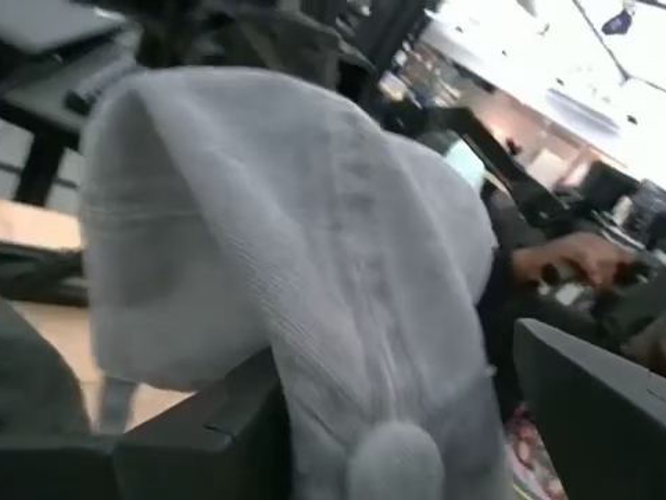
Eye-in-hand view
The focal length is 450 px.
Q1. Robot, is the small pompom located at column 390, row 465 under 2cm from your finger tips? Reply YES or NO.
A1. NO

